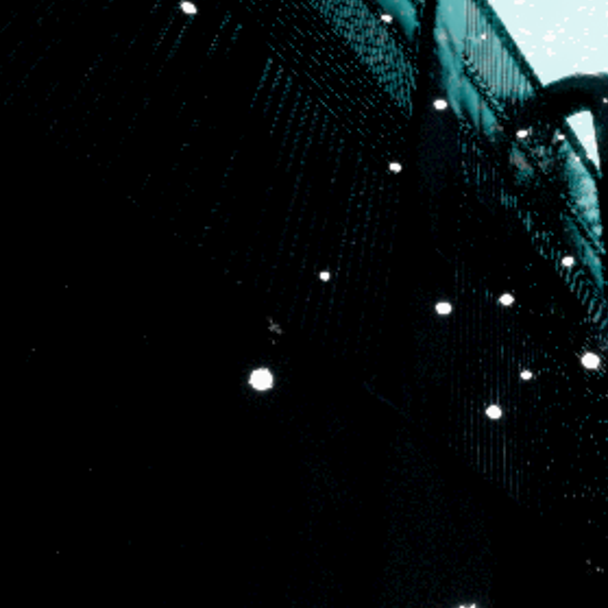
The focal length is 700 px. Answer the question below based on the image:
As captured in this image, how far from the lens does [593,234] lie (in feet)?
51.5

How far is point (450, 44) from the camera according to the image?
1120 centimetres

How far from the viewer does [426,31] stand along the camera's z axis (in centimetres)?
1088

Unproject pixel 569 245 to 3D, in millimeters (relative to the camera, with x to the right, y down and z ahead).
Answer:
(5784, -1245, 14415)

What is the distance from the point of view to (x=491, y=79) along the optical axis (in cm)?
1305

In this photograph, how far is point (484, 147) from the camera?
11743 millimetres

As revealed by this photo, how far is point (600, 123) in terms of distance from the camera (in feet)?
47.0

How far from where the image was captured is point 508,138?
13252 millimetres

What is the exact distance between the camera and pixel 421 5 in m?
11.3

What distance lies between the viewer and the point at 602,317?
14360 mm
